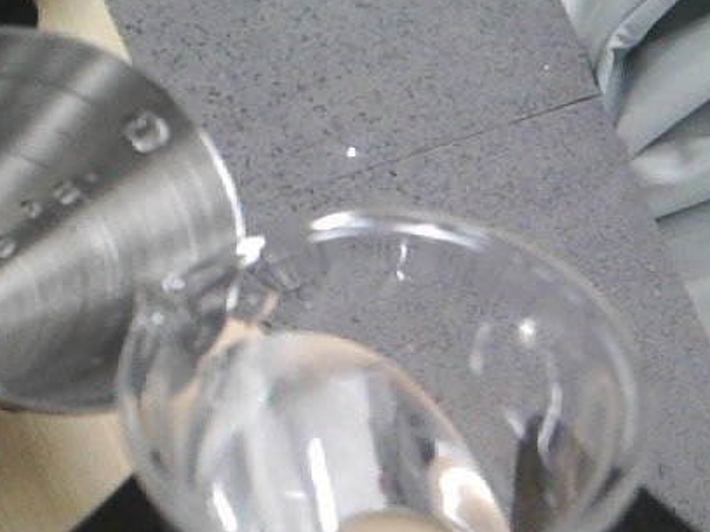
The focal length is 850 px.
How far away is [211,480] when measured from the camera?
10.7 cm

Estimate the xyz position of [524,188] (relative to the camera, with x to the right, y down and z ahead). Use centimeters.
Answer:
(8.9, -4.1, 44.4)

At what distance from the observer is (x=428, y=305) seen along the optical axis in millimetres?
103

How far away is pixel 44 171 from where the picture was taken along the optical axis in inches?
4.61

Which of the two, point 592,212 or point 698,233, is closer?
point 592,212

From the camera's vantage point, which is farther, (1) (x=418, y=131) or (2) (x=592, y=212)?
(2) (x=592, y=212)

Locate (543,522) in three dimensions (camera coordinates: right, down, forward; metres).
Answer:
(0.023, 0.032, 0.106)

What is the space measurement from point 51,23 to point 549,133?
28.9 centimetres

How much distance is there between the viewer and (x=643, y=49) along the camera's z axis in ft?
1.69

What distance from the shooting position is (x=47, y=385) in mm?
108

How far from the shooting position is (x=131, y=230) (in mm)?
119

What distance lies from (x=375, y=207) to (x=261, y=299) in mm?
263

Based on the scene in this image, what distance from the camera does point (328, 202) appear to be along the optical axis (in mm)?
349

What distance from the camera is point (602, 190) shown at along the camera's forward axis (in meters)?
0.49

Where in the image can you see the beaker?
(378, 447)

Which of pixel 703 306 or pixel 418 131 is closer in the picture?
pixel 418 131

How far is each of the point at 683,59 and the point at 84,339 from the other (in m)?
0.45

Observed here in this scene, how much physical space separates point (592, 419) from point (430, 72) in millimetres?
326
